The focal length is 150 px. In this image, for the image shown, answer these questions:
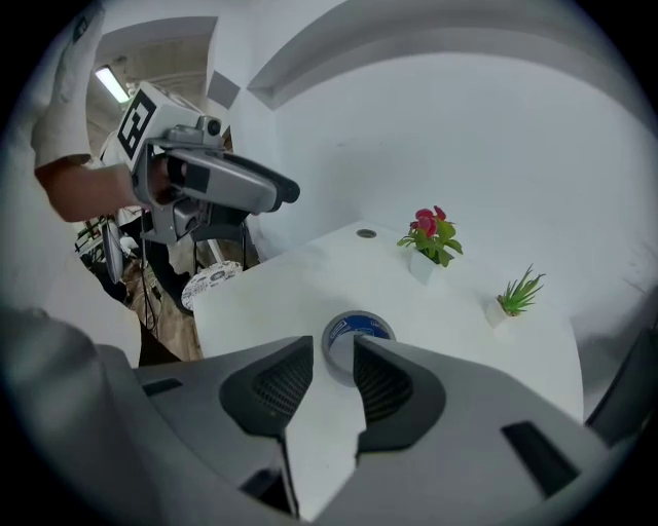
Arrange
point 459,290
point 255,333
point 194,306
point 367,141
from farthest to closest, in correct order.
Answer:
1. point 367,141
2. point 459,290
3. point 194,306
4. point 255,333

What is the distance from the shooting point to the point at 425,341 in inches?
8.31

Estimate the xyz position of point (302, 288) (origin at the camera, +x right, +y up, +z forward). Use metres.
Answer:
(-0.061, -0.055, 0.317)

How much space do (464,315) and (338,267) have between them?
0.29 meters

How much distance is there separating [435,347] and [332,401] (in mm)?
172

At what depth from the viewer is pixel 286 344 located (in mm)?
85

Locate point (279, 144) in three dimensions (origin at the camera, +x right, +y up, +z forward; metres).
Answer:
(-0.322, 0.714, 0.789)

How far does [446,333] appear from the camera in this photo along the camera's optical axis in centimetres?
21.6

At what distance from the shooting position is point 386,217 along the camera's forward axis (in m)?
0.54

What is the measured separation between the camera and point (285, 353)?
0.07 meters

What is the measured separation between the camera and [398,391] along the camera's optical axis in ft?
0.19

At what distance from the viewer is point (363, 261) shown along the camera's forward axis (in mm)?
390

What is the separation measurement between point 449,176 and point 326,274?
0.42 m

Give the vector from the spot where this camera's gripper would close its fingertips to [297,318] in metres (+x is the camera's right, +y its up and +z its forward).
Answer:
(-0.052, -0.047, 0.150)

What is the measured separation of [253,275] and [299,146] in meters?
0.71

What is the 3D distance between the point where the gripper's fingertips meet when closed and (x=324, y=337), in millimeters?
88

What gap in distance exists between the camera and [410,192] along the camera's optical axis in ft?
1.41

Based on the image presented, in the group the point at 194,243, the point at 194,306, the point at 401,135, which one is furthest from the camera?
the point at 194,243

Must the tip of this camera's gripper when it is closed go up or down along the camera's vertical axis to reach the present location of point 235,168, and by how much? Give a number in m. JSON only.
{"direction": "up", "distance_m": 0.121}

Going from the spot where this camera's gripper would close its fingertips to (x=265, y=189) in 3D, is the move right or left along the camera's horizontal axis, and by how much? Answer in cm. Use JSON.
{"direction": "left", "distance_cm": 4.1}

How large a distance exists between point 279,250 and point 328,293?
1028 mm

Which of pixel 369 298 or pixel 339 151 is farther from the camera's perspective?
pixel 339 151

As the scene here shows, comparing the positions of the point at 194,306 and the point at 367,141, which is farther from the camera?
the point at 367,141

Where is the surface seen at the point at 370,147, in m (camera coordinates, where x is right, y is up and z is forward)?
(0.130, 0.386, 0.449)

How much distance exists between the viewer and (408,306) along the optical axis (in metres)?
0.27

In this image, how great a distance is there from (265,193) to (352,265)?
0.29 meters

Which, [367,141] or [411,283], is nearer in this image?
[411,283]
